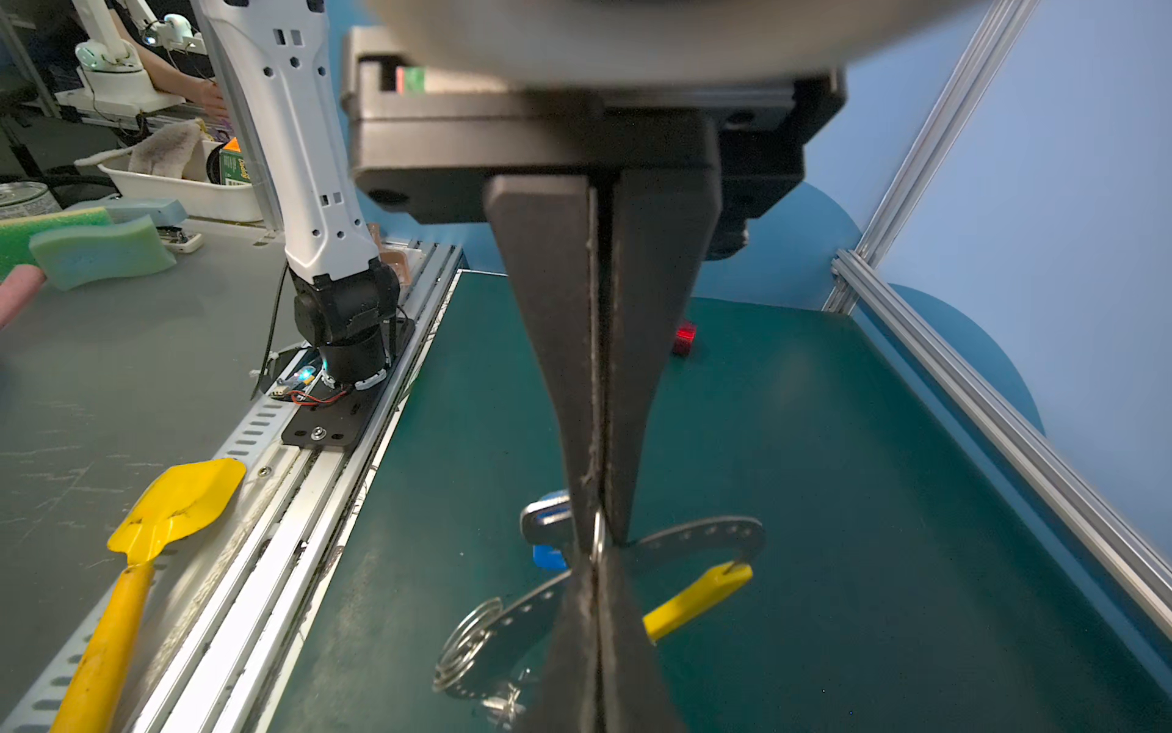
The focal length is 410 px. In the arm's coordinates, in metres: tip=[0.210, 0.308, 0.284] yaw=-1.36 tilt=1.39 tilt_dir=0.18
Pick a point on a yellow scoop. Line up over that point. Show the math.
Yellow scoop: pixel (172, 507)
Where the gripper would land: (589, 578)
Gap right in the image ~ -0.297 m
Gap up in the image ~ 0.142 m
Image right, in the arm's axes = (cos(yaw), sin(yaw)) = (cos(-1.36), sin(-1.36)) = (0.209, -0.978)
Image up, in the arm's axes = (-sin(yaw), cos(yaw)) = (0.978, 0.209)
Move = gap right * image right + gap up * image up = -0.297 * (0.209, -0.978) + 0.142 * (0.978, 0.209) = (0.077, 0.320) m
Goal = tip + move = (0.210, 0.308) + (0.077, 0.320) = (0.287, 0.628) m
Distance to move = sqrt(0.077**2 + 0.320**2) = 0.329 m
Lined up before moving (within 0.02 m)? 0.329 >= 0.02, so no
